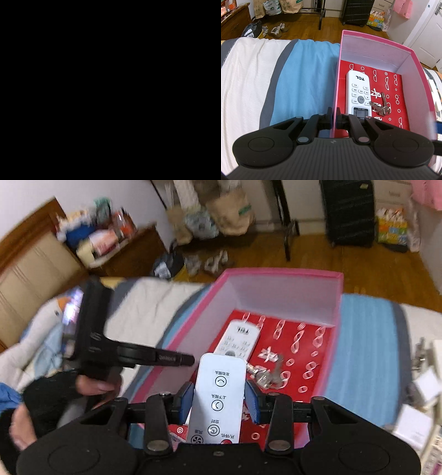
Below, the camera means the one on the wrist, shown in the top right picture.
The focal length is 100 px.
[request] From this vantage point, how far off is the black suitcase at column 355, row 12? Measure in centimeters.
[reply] 105.8 centimeters
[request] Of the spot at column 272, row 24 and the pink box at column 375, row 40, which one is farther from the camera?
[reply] the spot at column 272, row 24
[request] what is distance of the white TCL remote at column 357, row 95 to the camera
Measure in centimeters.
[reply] 20.3 centimeters
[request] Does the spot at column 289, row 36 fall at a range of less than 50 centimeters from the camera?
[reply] no
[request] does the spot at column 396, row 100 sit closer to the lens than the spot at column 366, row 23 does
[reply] yes
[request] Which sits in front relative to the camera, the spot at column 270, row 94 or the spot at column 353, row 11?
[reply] the spot at column 270, row 94
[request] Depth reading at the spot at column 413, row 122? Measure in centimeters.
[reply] 18.6 centimeters
